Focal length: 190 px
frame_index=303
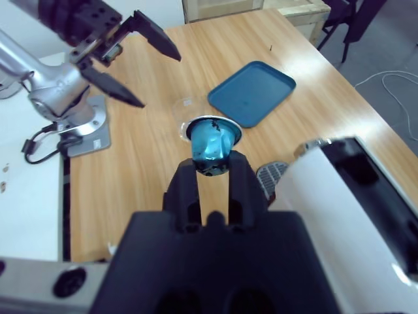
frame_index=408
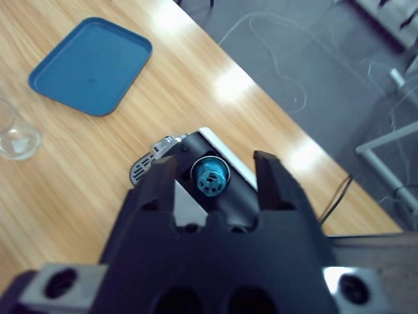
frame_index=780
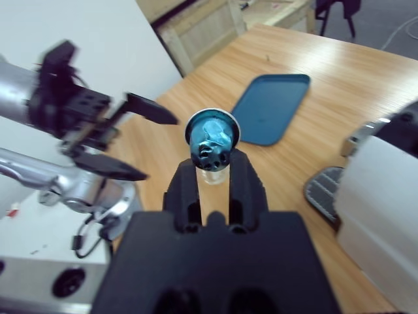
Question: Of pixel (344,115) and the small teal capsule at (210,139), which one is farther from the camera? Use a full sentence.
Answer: Comparing how far the small teal capsule at (210,139) and pixel (344,115) are from the camera, the farther is pixel (344,115).

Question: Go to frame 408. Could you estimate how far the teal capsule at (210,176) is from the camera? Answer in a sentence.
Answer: The distance between the camera and the teal capsule at (210,176) comes out to 16.2 centimeters.

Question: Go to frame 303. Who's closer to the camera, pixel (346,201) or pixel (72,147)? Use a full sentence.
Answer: Comparing pixel (346,201) with pixel (72,147), the nearer to the camera is pixel (346,201).

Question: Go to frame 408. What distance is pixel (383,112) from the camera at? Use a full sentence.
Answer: Judging by eye, pixel (383,112) is 194.9 centimeters from the camera.

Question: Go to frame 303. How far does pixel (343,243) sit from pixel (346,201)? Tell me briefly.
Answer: Straight-line distance, pixel (346,201) to pixel (343,243): 4.4 centimeters.

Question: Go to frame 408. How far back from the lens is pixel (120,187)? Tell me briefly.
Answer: The distance between the lens and pixel (120,187) is 35.4 centimeters.

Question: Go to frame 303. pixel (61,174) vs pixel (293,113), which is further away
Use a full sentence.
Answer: Seen from the camera, of pixel (61,174) and pixel (293,113) the further one is pixel (293,113).

